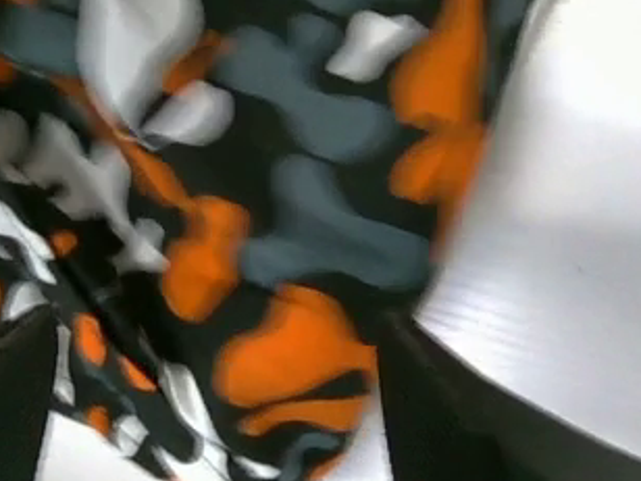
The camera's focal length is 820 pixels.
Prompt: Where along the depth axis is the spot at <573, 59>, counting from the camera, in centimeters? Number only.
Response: 22.8

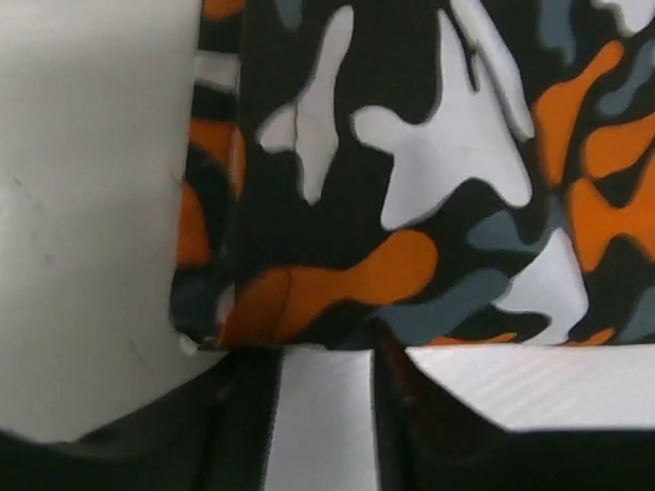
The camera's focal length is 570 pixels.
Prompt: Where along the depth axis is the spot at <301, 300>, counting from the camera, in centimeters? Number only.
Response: 13.6

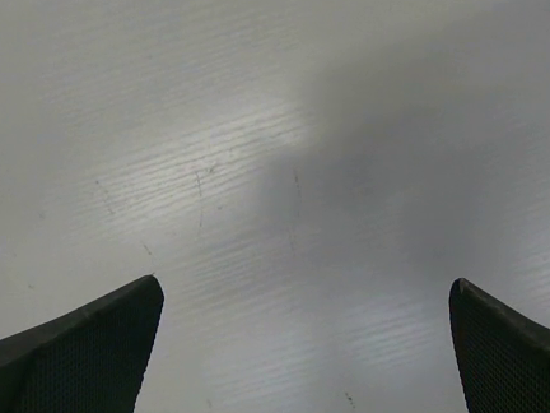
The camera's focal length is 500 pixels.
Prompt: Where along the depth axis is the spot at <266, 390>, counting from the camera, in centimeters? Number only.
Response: 29.8

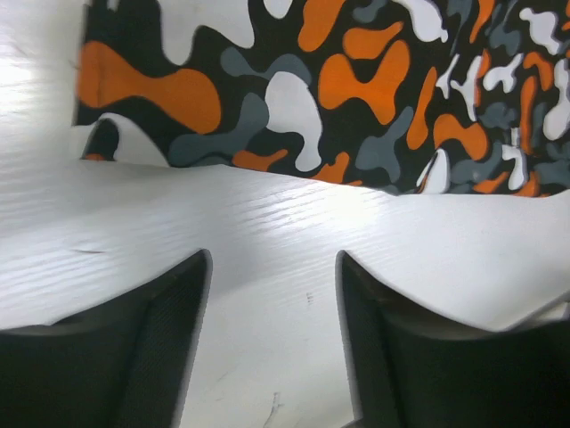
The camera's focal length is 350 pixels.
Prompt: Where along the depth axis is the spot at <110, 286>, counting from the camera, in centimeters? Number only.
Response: 17.7

